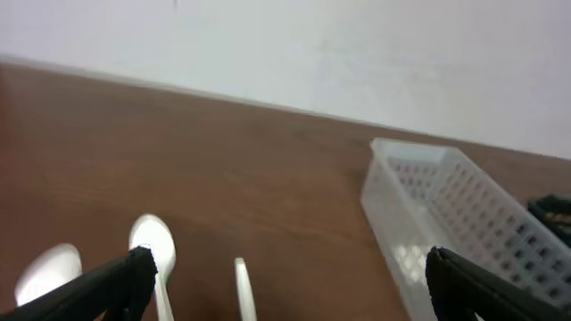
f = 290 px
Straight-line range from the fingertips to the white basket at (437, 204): 34 cm.
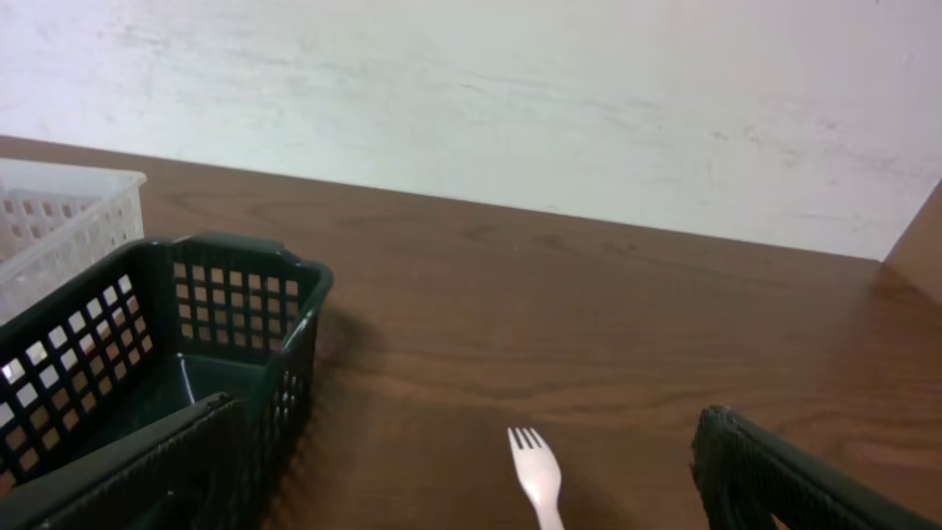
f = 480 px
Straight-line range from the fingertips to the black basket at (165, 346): 30 cm.
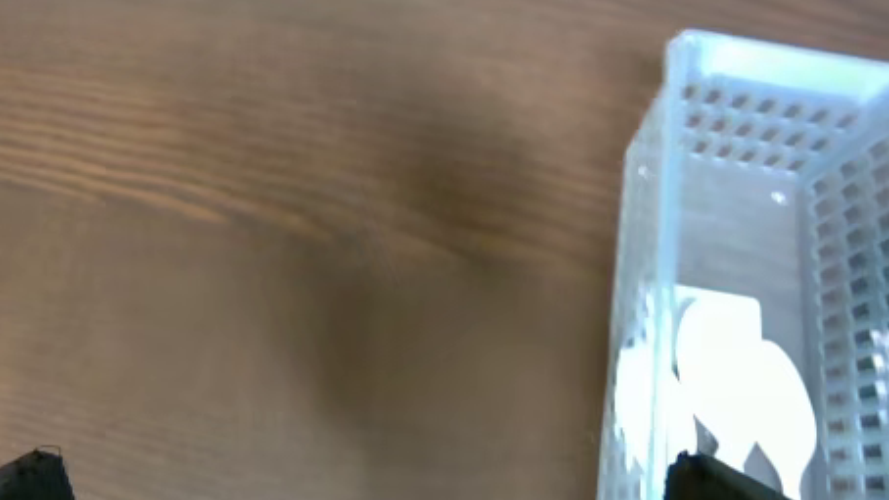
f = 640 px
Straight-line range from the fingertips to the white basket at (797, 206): 38 cm.
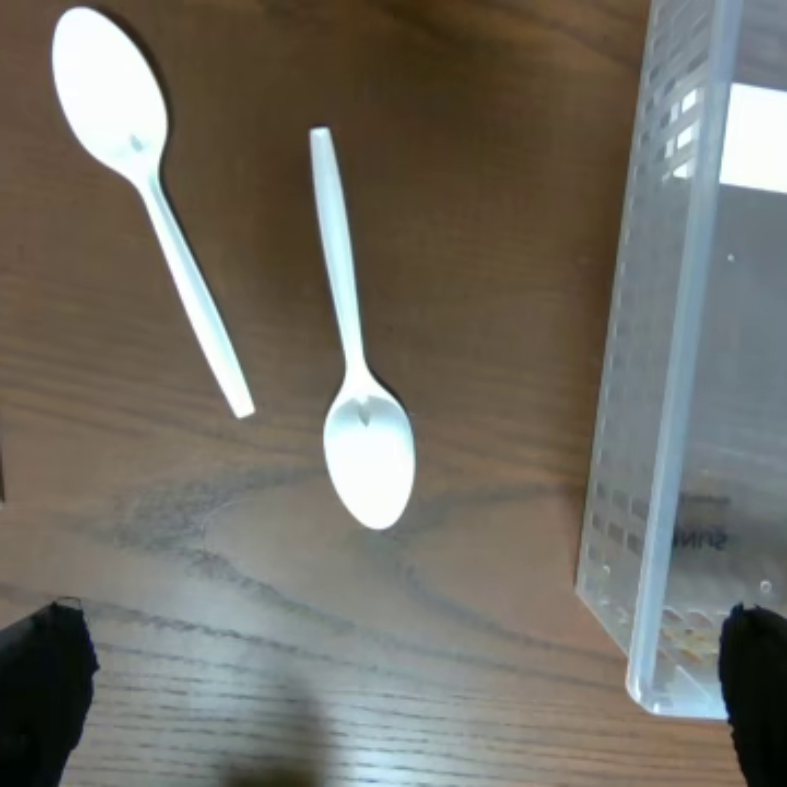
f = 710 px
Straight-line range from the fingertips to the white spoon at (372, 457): 21 cm.
